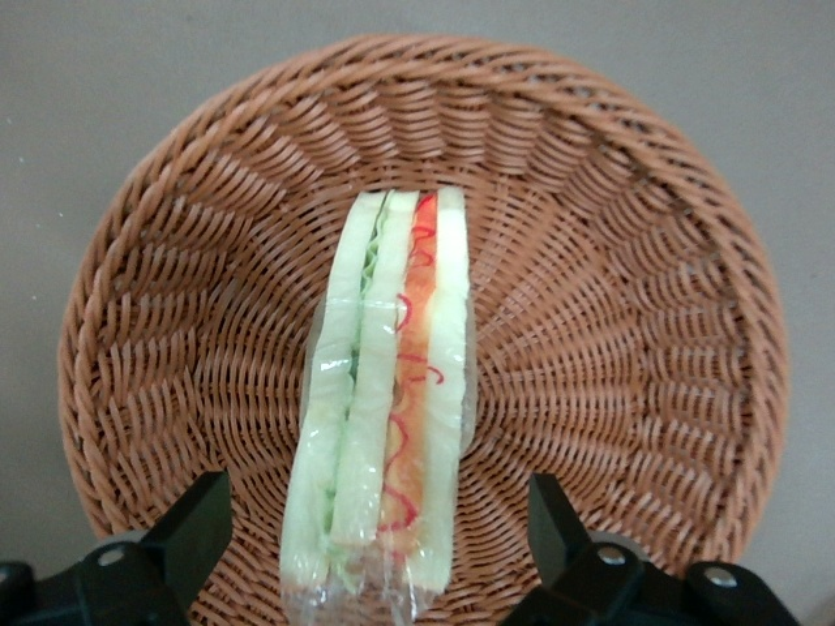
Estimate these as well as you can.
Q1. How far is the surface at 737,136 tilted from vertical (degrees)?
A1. Approx. 90°.

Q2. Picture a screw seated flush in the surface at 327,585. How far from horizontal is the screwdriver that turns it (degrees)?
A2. Approx. 73°.

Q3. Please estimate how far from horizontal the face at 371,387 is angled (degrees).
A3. Approx. 44°.

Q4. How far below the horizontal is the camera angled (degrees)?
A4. Approx. 80°.

